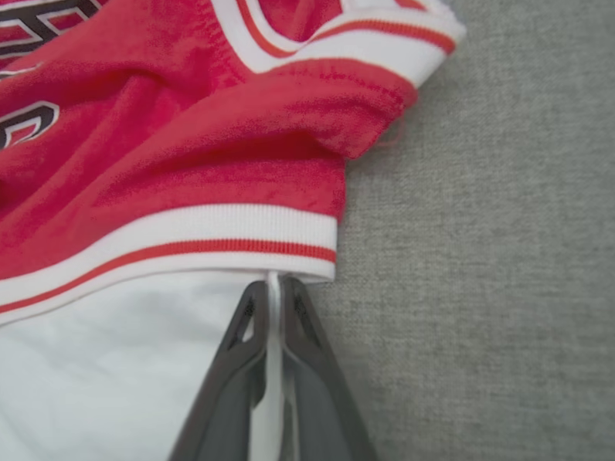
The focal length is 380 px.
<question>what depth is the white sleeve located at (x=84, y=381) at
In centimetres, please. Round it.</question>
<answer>11 cm.</answer>
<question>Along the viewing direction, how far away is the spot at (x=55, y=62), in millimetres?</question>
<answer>121 mm.</answer>
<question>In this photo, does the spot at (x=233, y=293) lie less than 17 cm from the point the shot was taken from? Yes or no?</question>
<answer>Yes.</answer>
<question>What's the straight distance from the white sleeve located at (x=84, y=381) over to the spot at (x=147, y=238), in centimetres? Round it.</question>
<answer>5 cm.</answer>
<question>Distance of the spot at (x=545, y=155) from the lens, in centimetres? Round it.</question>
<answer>10 cm.</answer>
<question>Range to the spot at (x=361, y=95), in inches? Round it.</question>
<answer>4 in.</answer>
